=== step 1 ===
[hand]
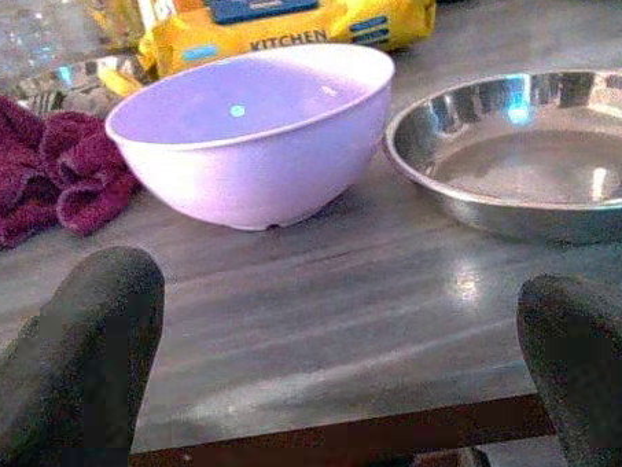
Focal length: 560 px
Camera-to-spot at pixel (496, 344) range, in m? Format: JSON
{"result_m": 0.188}

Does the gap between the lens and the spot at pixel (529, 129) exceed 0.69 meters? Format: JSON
{"result": false}

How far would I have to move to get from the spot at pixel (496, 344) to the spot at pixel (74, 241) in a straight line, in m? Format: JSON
{"result_m": 0.227}

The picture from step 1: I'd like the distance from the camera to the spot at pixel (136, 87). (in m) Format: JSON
{"result_m": 0.363}

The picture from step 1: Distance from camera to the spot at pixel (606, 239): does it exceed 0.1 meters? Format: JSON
{"result": true}

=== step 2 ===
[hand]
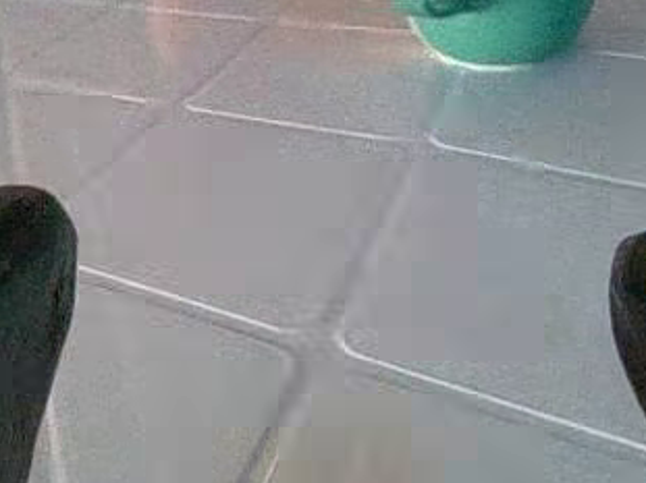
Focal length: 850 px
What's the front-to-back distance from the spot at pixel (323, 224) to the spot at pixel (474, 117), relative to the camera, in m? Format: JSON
{"result_m": 0.055}

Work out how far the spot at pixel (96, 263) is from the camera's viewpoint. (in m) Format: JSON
{"result_m": 0.245}

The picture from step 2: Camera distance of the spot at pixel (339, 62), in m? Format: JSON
{"result_m": 0.363}

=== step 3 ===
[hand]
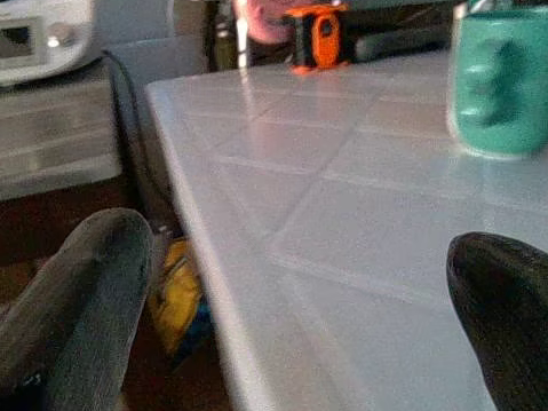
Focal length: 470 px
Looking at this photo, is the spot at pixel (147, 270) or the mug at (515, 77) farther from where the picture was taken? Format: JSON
{"result": "mug at (515, 77)"}

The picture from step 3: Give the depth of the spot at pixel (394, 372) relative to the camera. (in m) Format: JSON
{"result_m": 0.166}

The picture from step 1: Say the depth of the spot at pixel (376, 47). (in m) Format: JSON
{"result_m": 0.472}

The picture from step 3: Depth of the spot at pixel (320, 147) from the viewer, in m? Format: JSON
{"result_m": 0.381}

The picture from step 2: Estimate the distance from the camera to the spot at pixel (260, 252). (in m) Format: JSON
{"result_m": 0.244}

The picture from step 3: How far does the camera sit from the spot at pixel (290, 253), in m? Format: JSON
{"result_m": 0.243}

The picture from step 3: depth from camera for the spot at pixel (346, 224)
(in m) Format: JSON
{"result_m": 0.265}

